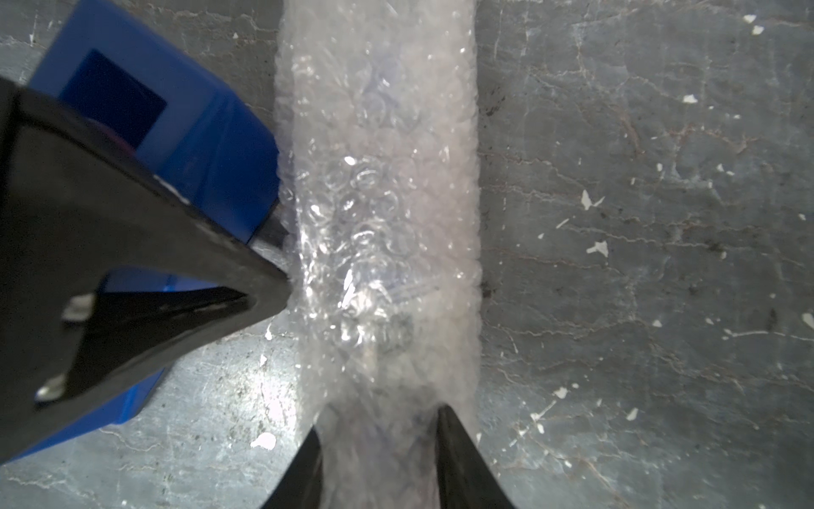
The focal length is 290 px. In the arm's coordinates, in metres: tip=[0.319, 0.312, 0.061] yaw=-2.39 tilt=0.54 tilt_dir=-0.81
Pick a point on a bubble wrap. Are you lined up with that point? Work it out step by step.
Bubble wrap: pixel (377, 112)
Going straight down, the gripper lands at: (395, 368)
Error right in the picture ≈ -0.006 m
Error up in the picture ≈ 0.089 m
Picture right, in the arm's axes = (cos(yaw), sin(yaw)) = (cos(-2.39), sin(-2.39)) = (-0.731, -0.683)
Picture up, in the arm's axes = (-sin(yaw), cos(yaw)) = (0.683, -0.731)
Move = error right × picture right + error up × picture up = -0.006 × (-0.731, -0.683) + 0.089 × (0.683, -0.731) = (0.065, -0.061) m
Goal = tip + move = (0.319, 0.312) + (0.065, -0.061) = (0.384, 0.251) m
Distance to move = √(0.065² + (-0.061)²) = 0.089 m
Lined up (within 0.02 m)? 0.089 ≥ 0.02, so no
